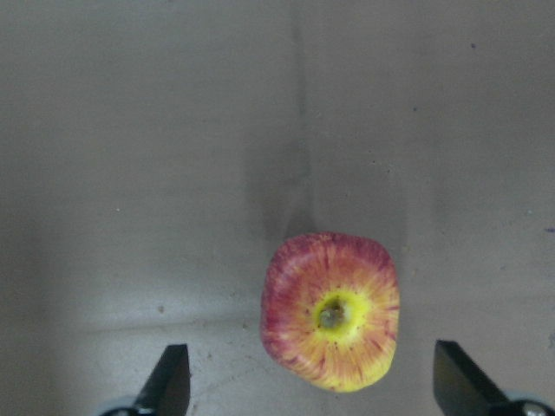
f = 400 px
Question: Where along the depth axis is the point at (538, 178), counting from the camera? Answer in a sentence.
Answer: It's roughly 8.8 inches from the lens.

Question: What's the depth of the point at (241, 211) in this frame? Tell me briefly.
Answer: Close to 8.7 inches.

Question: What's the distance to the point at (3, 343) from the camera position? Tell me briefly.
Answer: 8.7 inches or so.

